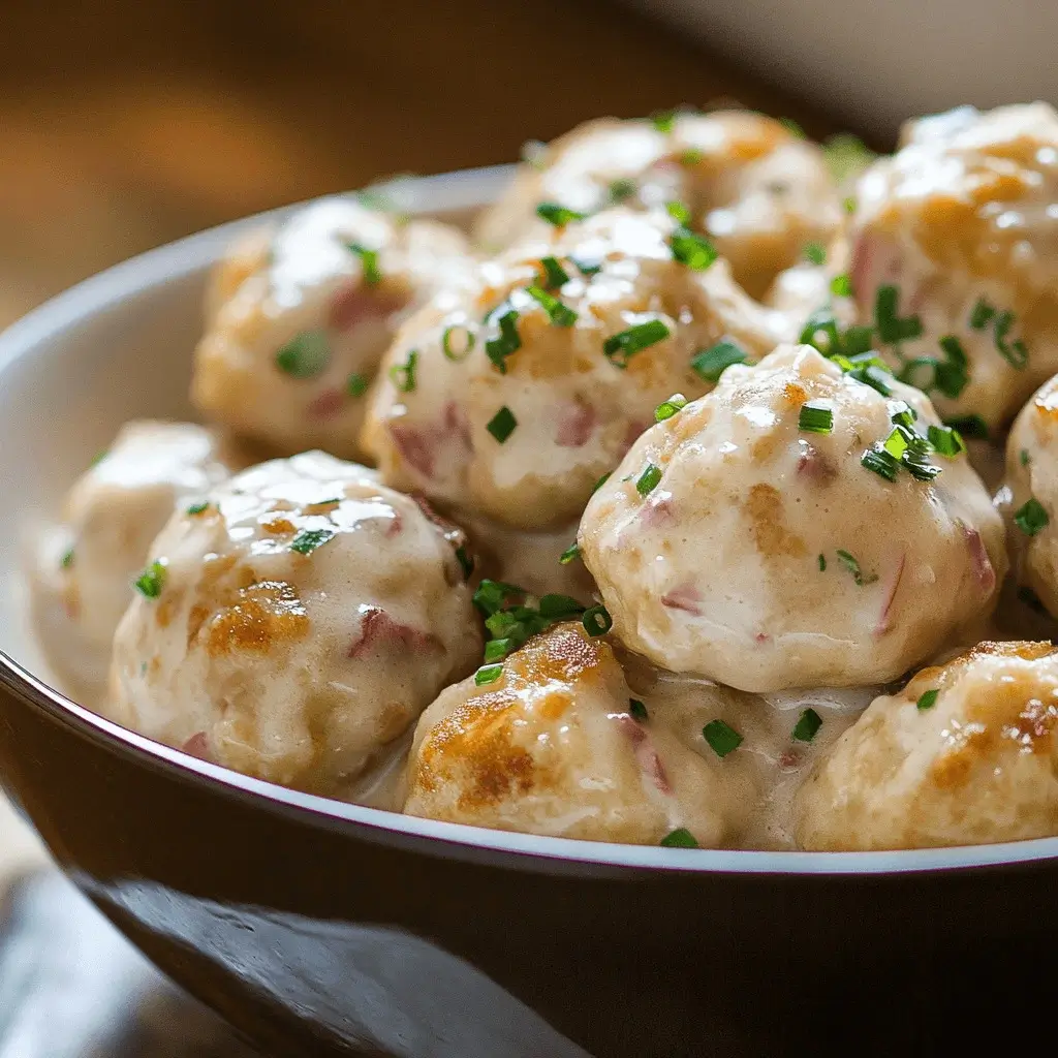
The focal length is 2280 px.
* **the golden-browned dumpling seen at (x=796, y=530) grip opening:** 44 millimetres
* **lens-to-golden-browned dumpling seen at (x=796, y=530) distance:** 236 millimetres
